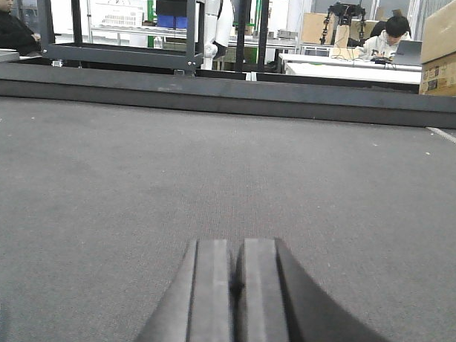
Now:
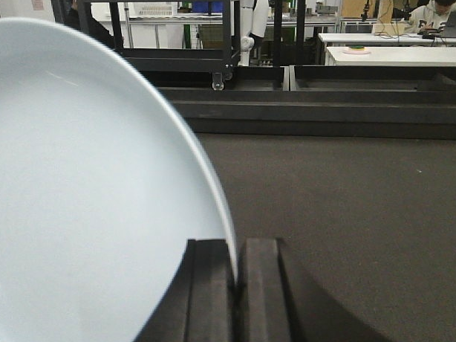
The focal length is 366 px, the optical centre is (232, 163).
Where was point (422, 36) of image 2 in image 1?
[375, 61]
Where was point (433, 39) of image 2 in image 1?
[384, 64]
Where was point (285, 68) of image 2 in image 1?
[247, 73]
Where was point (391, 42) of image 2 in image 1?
[347, 64]
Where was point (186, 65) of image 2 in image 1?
[147, 59]
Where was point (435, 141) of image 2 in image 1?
[389, 126]
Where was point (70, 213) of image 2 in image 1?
out of view
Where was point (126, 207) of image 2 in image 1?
out of view
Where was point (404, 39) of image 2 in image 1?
[358, 63]
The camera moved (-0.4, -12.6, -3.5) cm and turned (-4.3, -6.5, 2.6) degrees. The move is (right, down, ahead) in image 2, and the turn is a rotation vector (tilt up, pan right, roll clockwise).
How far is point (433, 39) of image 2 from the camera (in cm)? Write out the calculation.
Same point in image 1: (384, 64)
Lens distortion: small
Corrected for the turn = (384, 64) rotated by (4.3, 6.5, -2.6) degrees = (434, 19)
Shift in y = 19 - 39 = -20 px
Pixels from centre = 19 - 163 = -144 px
Depth = (focal length * move down - pixels from centre * move ahead) / shift = (366 * (-12.6) - (-144) * (-3.5)) / (-20) = (-4611.6 - 504) / (-20) = -5115.6 / (-20) = 255.8 cm
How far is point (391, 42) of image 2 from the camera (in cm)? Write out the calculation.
Same point in image 1: (347, 64)
Lens distortion: small
Corrected for the turn = (347, 64) rotated by (4.3, 6.5, -2.6) degrees = (392, 22)
Shift in y = 22 - 42 = -20 px
Pixels from centre = 22 - 163 = -141 px
Depth = (focal length * move down - pixels from centre * move ahead) / shift = (366 * (-12.6) - (-141) * (-3.5)) / (-20) = (-4611.6 - 493.5) / (-20) = -5105.1 / (-20) = 255.3 cm
